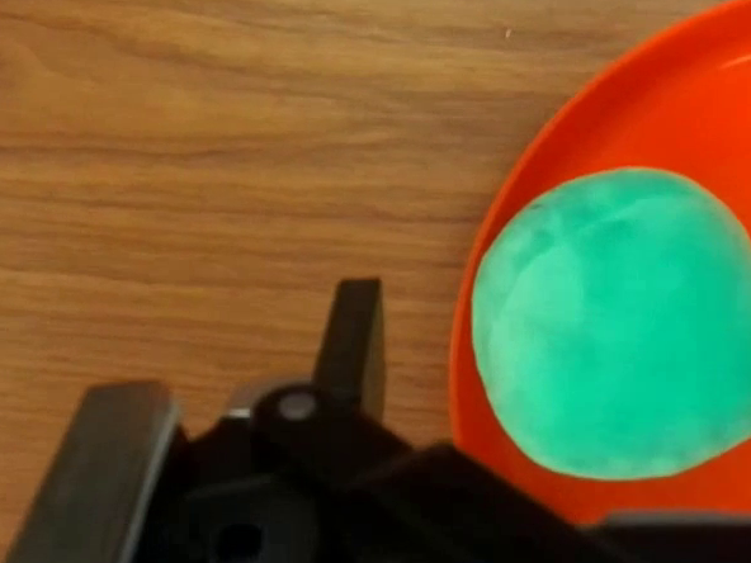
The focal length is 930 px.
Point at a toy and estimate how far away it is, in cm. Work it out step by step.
Pixel: (633, 323)
Endpoints: (573, 180), (676, 475)
Span in the image = √((676 − 573)² + (475 − 180)²) = 312 px
Real span ≈ 6.9 cm
Depth = focal length × real span ÷ span in the image = 930 × 6.9 ÷ 312 = 20.6 cm
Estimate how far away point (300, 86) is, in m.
0.249
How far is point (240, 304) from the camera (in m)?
0.255
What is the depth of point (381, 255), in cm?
25.0
